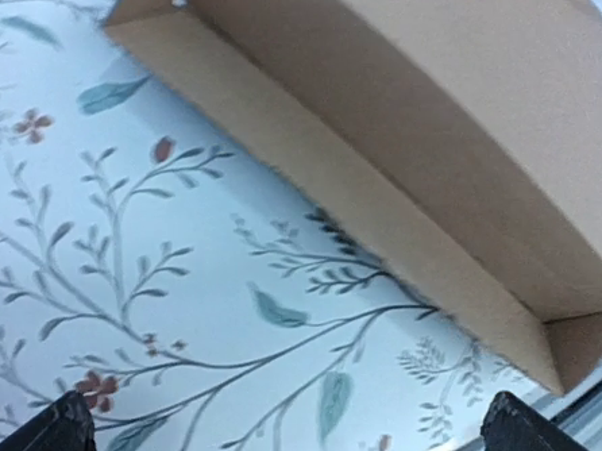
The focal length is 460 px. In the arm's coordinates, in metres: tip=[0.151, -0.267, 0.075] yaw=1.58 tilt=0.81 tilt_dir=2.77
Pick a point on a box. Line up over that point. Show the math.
Box: pixel (374, 29)
Spot straight below the gripper: (215, 386)
Error right in the picture ≈ 0.037 m
Error up in the picture ≈ 0.124 m
Picture right, in the arm's axes = (cos(yaw), sin(yaw)) = (cos(1.58), sin(1.58)) = (-0.009, 1.000)
Picture up, in the arm's axes = (-sin(yaw), cos(yaw)) = (-1.000, -0.009)
Move = error right × picture right + error up × picture up = 0.037 × (-0.009, 1.000) + 0.124 × (-1.000, -0.009) = (-0.124, 0.036) m
Goal = tip + move = (0.151, -0.267) + (-0.124, 0.036) = (0.027, -0.231) m
Distance to move = √((-0.124)² + 0.036²) = 0.129 m
Lined up to begin with (within 0.02 m)? 0.129 ≥ 0.02, so no
